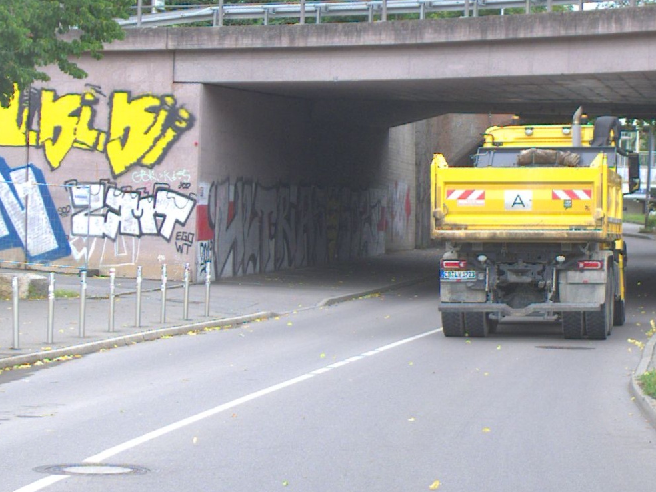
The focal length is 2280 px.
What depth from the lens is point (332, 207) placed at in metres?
64.2

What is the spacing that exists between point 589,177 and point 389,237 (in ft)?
135

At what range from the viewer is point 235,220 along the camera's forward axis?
52.2 m

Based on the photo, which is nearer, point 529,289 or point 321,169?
point 529,289

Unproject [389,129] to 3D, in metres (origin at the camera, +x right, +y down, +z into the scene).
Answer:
(1.95, -3.72, 73.48)

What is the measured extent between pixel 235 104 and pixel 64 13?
46.8 ft

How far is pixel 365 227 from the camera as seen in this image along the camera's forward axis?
69846mm

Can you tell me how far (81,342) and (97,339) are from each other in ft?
1.81

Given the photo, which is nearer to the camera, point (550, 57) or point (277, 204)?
point (550, 57)

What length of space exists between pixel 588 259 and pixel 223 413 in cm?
1436

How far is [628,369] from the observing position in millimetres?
27985

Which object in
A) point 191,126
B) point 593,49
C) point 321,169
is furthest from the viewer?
point 321,169

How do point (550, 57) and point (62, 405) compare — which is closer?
point (62, 405)

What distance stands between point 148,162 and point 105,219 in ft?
5.49

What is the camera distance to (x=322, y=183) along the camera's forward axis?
62.9 meters

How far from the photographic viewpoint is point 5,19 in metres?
36.3

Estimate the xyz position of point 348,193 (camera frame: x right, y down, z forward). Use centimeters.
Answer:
(58, -153, 6642)

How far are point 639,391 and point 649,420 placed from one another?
13.3 ft

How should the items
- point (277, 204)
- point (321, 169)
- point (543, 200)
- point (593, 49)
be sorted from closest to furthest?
point (543, 200) < point (593, 49) < point (277, 204) < point (321, 169)

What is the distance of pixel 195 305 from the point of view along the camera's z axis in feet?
135

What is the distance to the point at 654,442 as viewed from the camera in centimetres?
1822

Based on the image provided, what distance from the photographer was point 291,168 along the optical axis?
192 ft

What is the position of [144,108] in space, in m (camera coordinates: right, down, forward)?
(-4.13, -3.08, 51.29)
